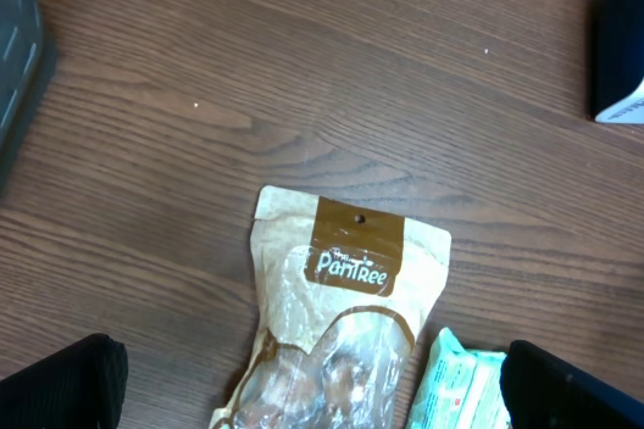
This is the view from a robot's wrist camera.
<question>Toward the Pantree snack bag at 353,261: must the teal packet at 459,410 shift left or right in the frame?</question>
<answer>left</answer>
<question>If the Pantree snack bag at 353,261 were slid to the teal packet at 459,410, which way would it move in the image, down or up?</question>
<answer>down</answer>
